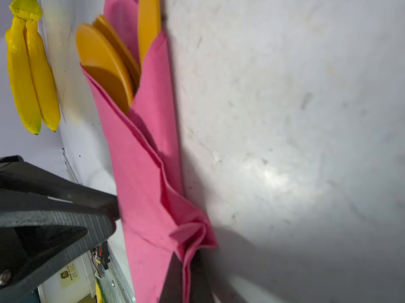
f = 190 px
If the jaws kept going straight ahead, would they pass within 0.04 m of the spoon bowl at (103, 63)?
nope
gripper pushed 0.06 m where it points... still short of the spoon bowl at (103, 63)?
nope
